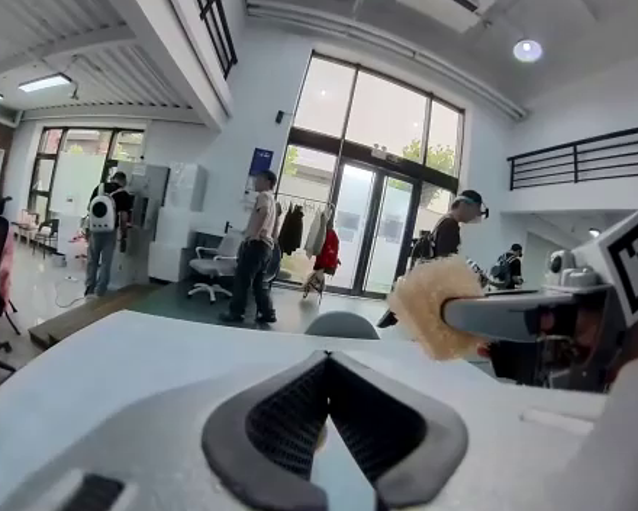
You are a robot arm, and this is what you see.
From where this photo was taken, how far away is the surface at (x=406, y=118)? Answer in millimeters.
About 3691mm.
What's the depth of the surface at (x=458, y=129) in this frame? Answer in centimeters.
About 385.5cm.
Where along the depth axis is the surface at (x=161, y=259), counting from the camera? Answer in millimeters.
About 2608mm.
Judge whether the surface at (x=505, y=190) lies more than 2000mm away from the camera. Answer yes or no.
Yes.
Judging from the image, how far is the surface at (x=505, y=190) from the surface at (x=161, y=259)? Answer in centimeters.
About 650.1cm.
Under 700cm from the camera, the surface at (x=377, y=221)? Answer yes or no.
Yes.
